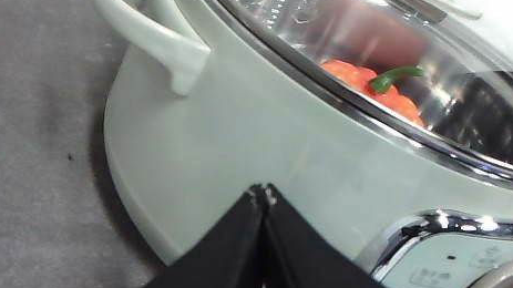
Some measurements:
Query: The gripper tips — how far from the lid @ (499,120)?
Result: 0.216 metres
Query: Must the jaws be moved left so they line up with the pot @ (229,98)?
Result: yes
Query: Along the line the hand is pointing, how far ahead of the fingertips does the pot @ (229,98) lie?
Result: 0.064 metres
